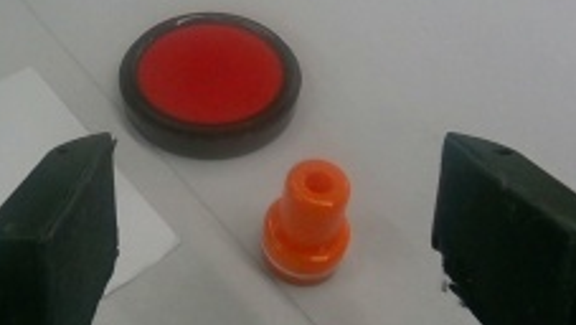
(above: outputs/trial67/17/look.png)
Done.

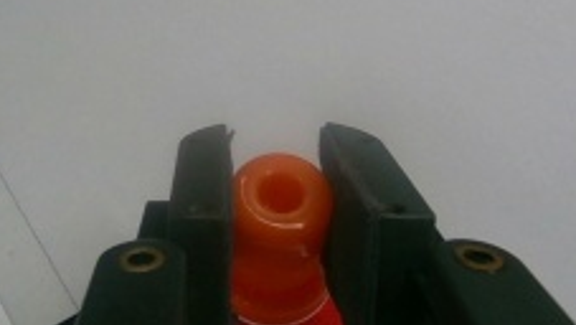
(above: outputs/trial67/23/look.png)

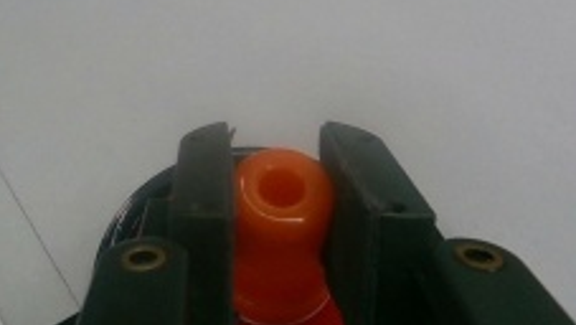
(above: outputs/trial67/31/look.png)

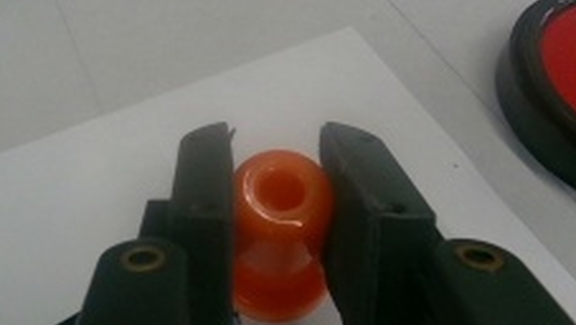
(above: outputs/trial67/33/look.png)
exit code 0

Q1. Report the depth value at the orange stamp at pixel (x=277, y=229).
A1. Roughly 8.0 cm.

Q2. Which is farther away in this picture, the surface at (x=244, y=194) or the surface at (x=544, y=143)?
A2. The surface at (x=544, y=143).

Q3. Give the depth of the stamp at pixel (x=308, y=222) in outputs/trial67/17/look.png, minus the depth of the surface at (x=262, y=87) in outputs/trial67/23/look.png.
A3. -4.5 cm.

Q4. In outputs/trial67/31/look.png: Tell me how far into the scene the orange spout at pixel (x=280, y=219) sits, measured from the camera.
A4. Roughly 9.0 cm.

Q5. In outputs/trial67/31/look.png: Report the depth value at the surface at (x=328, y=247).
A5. Roughly 9.2 cm.

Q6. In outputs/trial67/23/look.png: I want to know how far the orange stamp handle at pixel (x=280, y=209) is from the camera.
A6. Roughly 9.3 cm.

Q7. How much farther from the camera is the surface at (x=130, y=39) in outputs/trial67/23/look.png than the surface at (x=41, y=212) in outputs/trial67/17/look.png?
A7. 14.1 cm.

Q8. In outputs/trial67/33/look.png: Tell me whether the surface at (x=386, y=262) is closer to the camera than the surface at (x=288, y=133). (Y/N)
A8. Y.

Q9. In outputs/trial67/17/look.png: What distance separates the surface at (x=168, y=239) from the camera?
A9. Roughly 17.7 cm.

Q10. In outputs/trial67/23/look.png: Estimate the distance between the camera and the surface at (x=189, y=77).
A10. Roughly 20.0 cm.

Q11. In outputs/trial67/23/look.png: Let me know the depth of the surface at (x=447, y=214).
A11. Roughly 16.8 cm.

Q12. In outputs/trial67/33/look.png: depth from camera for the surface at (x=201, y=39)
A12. Roughly 15.7 cm.

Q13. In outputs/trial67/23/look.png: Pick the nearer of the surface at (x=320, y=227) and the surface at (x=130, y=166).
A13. The surface at (x=320, y=227).

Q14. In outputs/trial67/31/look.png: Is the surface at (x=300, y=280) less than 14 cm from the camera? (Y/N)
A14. Y.

